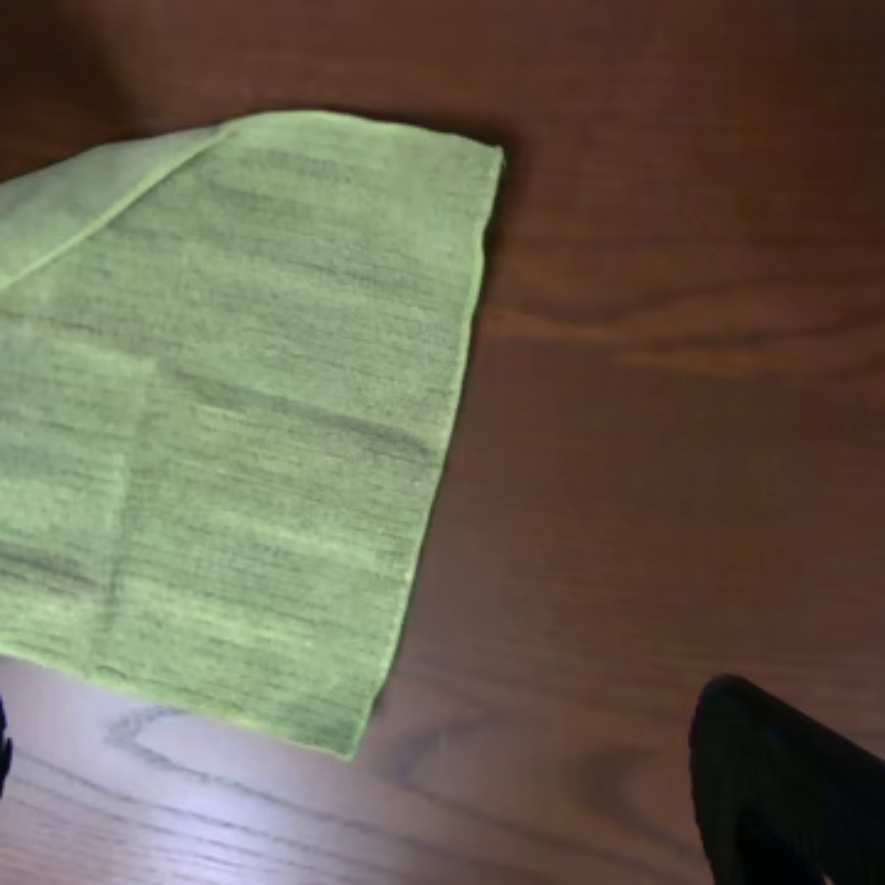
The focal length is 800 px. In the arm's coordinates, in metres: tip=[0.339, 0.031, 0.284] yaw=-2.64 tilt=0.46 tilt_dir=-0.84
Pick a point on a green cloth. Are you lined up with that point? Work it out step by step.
Green cloth: pixel (161, 409)
Spot straight below the gripper: (412, 521)
Offset right in the picture ≈ -0.126 m
Offset up in the picture ≈ 0.055 m
Picture right, in the arm's axes = (cos(yaw), sin(yaw)) = (cos(-2.64), sin(-2.64)) = (-0.877, -0.481)
Picture up, in the arm's axes = (-sin(yaw), cos(yaw)) = (0.481, -0.877)
Move = offset right × picture right + offset up × picture up = -0.126 × (-0.877, -0.481) + 0.055 × (0.481, -0.877) = (0.137, 0.012) m
New position = tip + move = (0.339, 0.031) + (0.137, 0.012) = (0.476, 0.043) m
Length of the move = √(0.137² + 0.012²) = 0.138 m
Lined up (within 0.02 m)? 0.138 ≥ 0.02, so no
